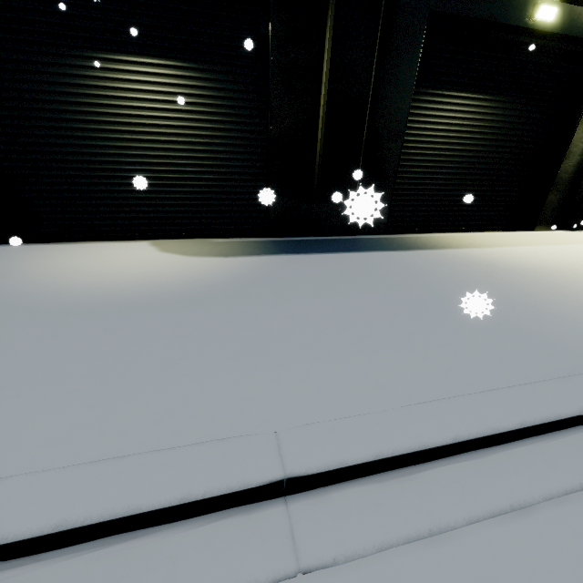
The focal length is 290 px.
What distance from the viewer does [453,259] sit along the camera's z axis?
19.5 feet

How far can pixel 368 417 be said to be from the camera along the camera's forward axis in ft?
7.50

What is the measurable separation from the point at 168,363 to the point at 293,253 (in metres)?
3.54

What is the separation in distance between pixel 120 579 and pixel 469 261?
653cm

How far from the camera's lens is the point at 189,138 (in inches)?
232

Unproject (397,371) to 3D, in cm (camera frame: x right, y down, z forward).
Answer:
(103, 77, 283)

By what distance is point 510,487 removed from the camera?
2.07 meters

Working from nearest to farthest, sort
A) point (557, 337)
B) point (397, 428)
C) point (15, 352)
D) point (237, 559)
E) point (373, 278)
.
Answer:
1. point (237, 559)
2. point (397, 428)
3. point (15, 352)
4. point (557, 337)
5. point (373, 278)

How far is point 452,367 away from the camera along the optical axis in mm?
2924

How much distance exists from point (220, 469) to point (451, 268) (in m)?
5.22

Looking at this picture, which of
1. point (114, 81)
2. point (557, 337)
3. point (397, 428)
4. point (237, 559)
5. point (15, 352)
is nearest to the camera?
point (237, 559)

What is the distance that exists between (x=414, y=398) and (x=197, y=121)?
615 cm

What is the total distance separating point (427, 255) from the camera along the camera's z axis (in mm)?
6090

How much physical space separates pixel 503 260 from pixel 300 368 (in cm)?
551

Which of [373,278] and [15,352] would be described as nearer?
[15,352]

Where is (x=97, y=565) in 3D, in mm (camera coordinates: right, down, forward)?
(-1064, 1504, 1602)

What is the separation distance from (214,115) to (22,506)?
6.30 m

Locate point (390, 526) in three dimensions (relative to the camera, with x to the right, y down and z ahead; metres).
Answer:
(0.62, 1.47, 1.82)

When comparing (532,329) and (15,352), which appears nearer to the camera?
(15,352)

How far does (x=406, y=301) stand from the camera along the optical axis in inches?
164

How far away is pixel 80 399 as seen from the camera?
2.36 metres

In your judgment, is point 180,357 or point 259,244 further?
point 259,244

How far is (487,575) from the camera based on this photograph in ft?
5.57
